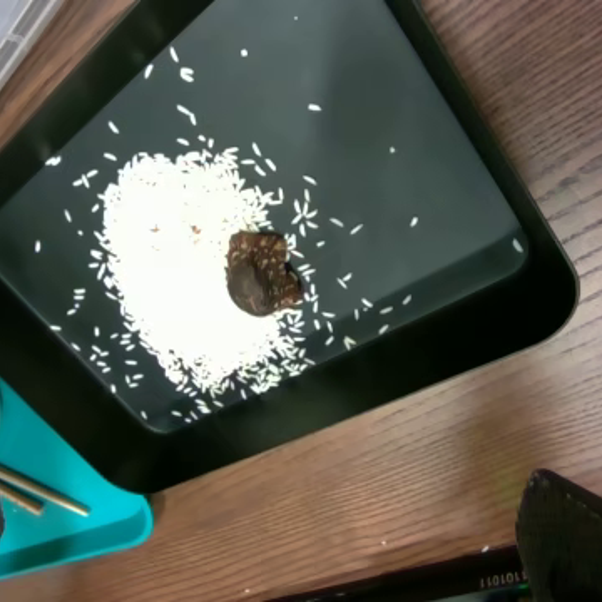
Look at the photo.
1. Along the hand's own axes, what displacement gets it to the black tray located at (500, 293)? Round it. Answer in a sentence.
The fingertips will meet the black tray located at (500, 293) after a gripper-frame move of 0.11 m to the right, 0.03 m down and 0.15 m forward.
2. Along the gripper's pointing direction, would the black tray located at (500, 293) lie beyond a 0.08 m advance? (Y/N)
Y.
